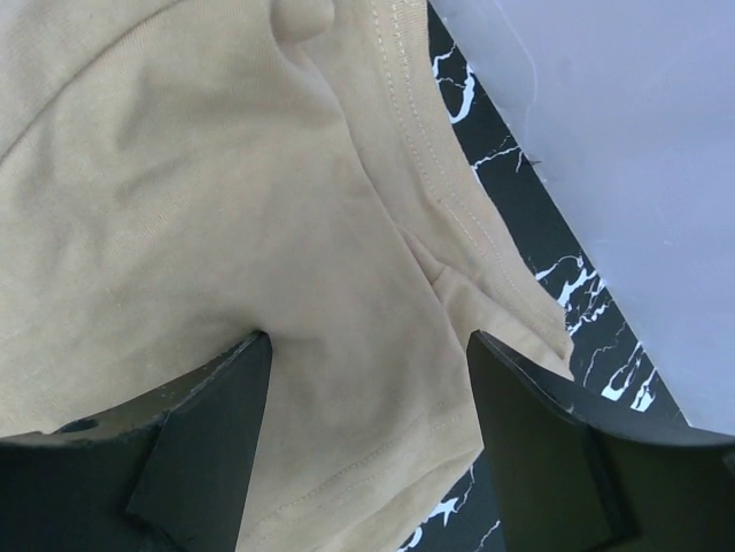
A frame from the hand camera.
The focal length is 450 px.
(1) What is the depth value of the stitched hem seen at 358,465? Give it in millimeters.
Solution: Estimated at 173 mm.
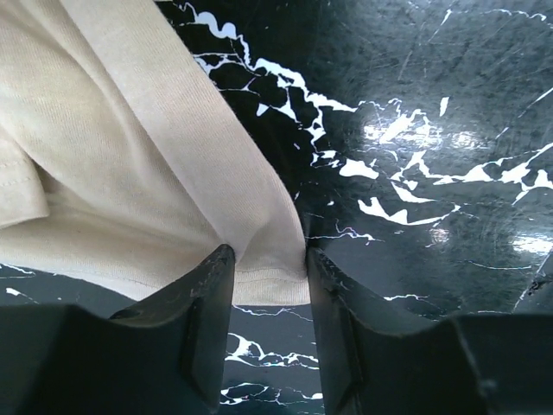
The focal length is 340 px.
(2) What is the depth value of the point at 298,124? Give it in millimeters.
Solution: Estimated at 121 mm.
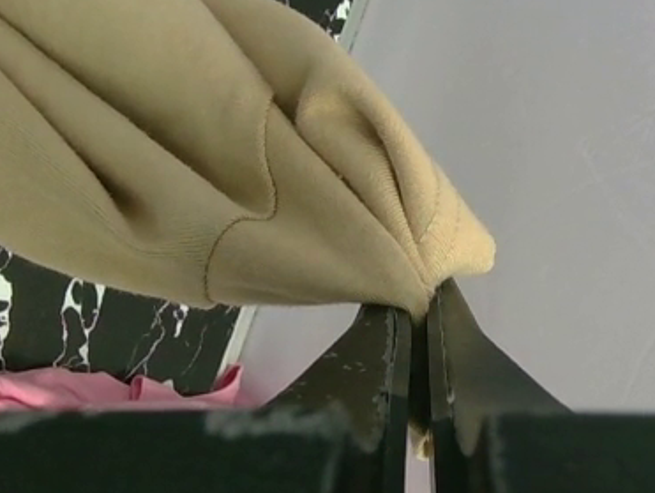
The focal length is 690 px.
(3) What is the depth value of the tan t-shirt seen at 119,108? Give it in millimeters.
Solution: Estimated at 159 mm.
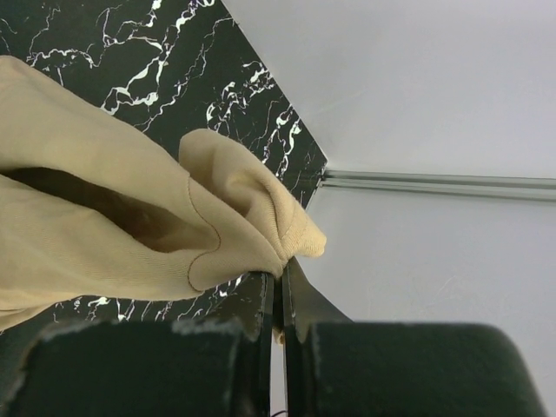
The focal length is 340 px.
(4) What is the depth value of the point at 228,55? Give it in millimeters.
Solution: Estimated at 491 mm.
